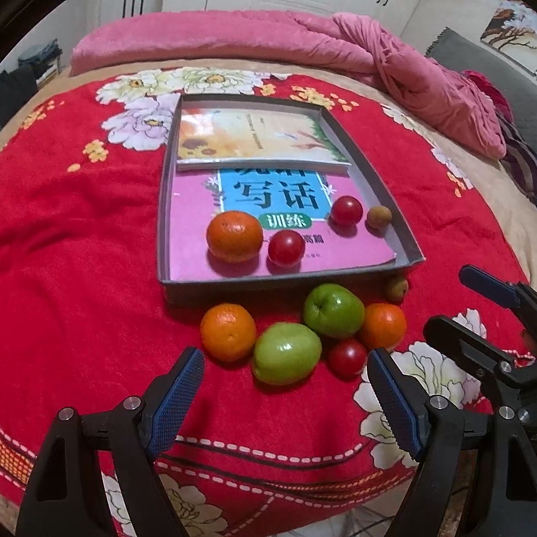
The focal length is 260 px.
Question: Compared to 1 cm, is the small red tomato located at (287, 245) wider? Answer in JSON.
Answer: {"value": true}

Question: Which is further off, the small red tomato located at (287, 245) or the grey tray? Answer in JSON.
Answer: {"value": "small red tomato"}

